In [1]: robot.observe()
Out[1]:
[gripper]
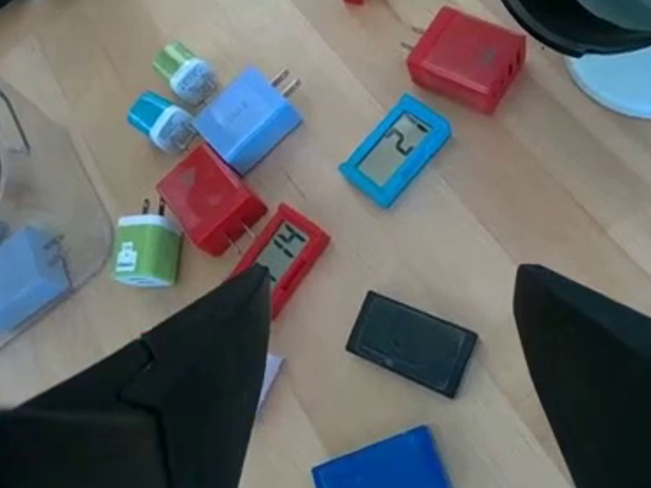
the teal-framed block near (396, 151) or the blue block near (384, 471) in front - the blue block
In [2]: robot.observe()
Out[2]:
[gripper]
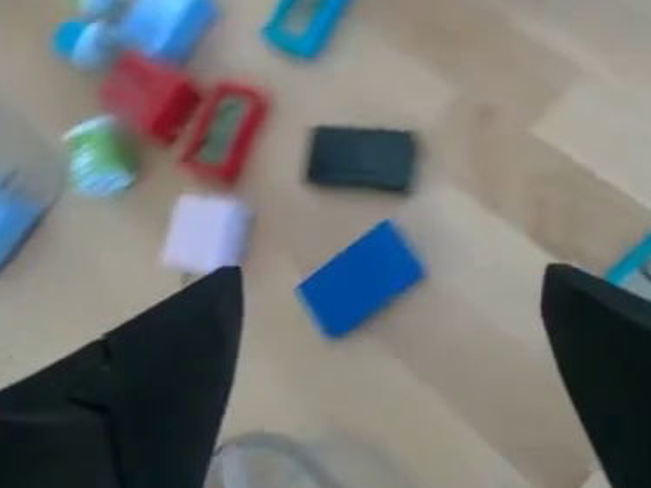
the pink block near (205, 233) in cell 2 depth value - 32.8 centimetres
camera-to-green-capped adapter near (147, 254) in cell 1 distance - 34.4 centimetres
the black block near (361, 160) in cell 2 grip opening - 3.6 centimetres
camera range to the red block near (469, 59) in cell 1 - 33.1 centimetres
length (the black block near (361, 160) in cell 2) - 6.2 centimetres
